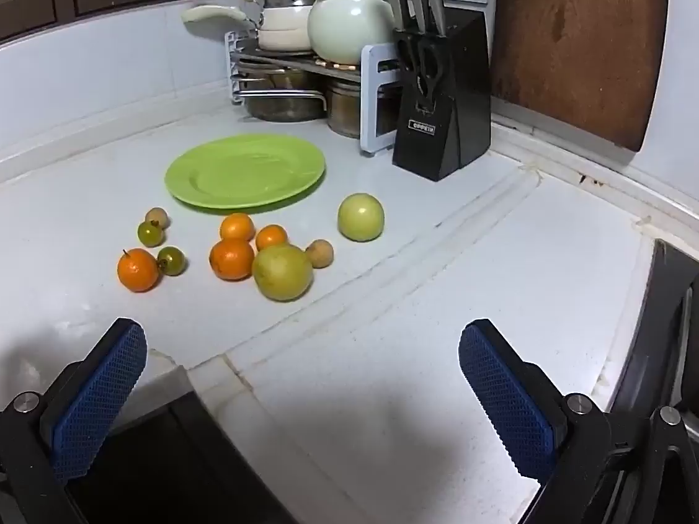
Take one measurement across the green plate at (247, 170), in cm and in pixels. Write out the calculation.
True span ≈ 21.9 cm
Edges: (166, 187), (323, 156)
Span in the image = √((323 - 166)² + (187 - 156)²) = 160 px
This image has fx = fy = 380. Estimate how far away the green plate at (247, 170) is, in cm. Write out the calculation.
Depth = focal length · true span / span in the image = 380 · 21.9 / 160 = 52.0 cm
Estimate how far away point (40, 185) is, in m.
0.545
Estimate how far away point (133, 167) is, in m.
0.583
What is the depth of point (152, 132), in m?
0.720
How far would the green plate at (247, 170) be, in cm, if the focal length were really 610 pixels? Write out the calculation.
Depth = focal length · true span / span in the image = 610 · 21.9 / 160 = 83.5 cm
